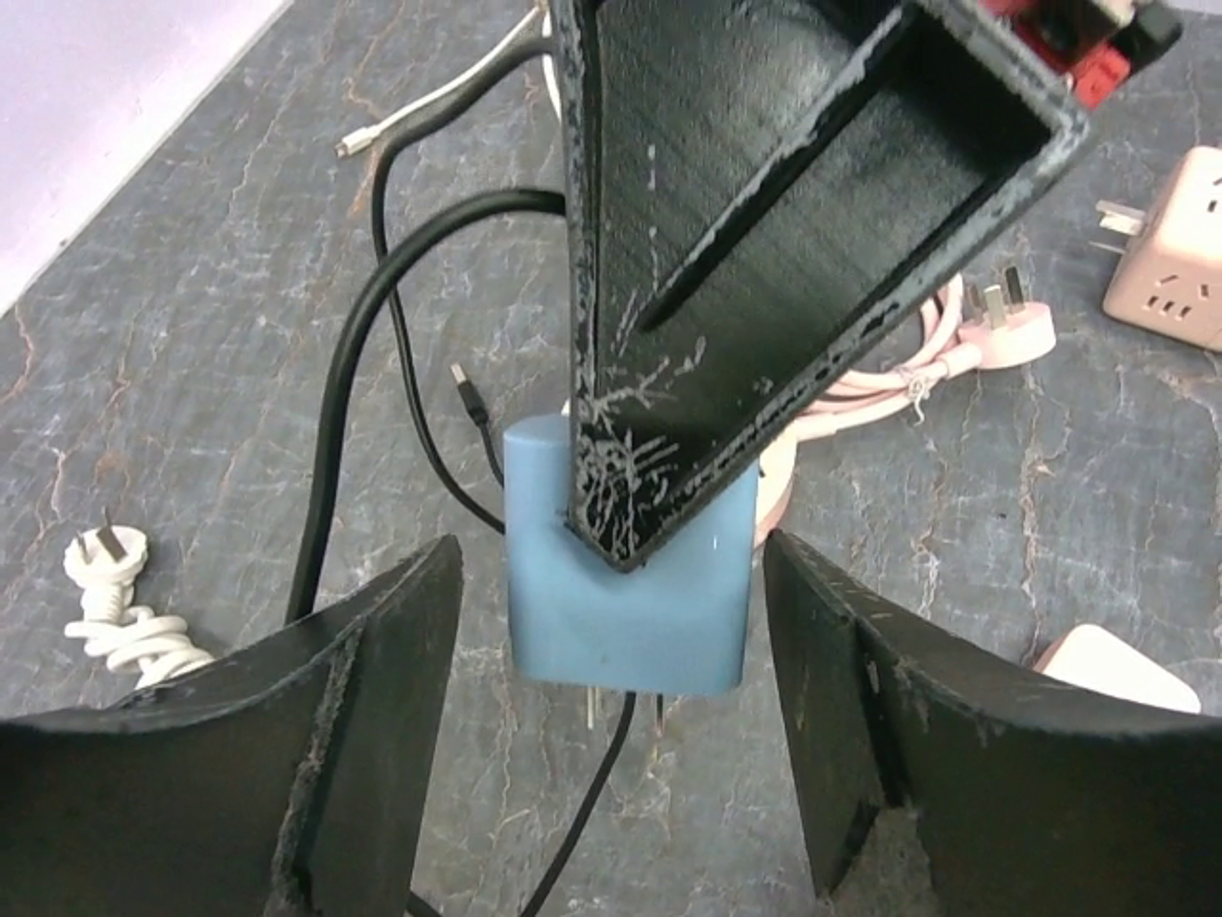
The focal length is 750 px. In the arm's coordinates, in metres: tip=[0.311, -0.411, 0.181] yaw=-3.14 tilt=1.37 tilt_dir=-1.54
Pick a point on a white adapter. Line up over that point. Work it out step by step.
White adapter: at (1165, 291)
Going straight down, the gripper lands at: (613, 554)
Offset right in the picture ≈ 0.208 m
Offset up in the picture ≈ 0.151 m
Picture right, in the arm's axes = (cos(yaw), sin(yaw)) = (cos(-3.14), sin(-3.14)) = (-1.000, -0.002)
Picture up, in the arm's axes = (-sin(yaw), cos(yaw)) = (0.002, -1.000)
Move = offset right × picture right + offset up × picture up = 0.208 × (-1.000, -0.002) + 0.151 × (0.002, -1.000) = (-0.208, -0.151) m
New position = tip + move = (0.311, -0.411) + (-0.208, -0.151) = (0.103, -0.562) m
Distance to move = √((-0.208)² + (-0.151)²) = 0.257 m
Lined up before moving (within 0.02 m)? 0.257 ≥ 0.02, so no
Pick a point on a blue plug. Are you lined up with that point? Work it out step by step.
Blue plug: at (659, 629)
Going straight down, the gripper lands at: (613, 554)
Offset right in the picture ≈ 0.011 m
Offset up in the picture ≈ -0.021 m
Picture right, in the arm's axes = (cos(yaw), sin(yaw)) = (cos(-3.14), sin(-3.14)) = (-1.000, -0.002)
Picture up, in the arm's axes = (-sin(yaw), cos(yaw)) = (0.002, -1.000)
Move = offset right × picture right + offset up × picture up = 0.011 × (-1.000, -0.002) + (-0.021) × (0.002, -1.000) = (-0.011, 0.021) m
New position = tip + move = (0.311, -0.411) + (-0.011, 0.021) = (0.300, -0.390) m
Distance to move = √((-0.011)² + 0.021²) = 0.024 m
Lined up (within 0.02 m)? 0.024 ≥ 0.02, so no
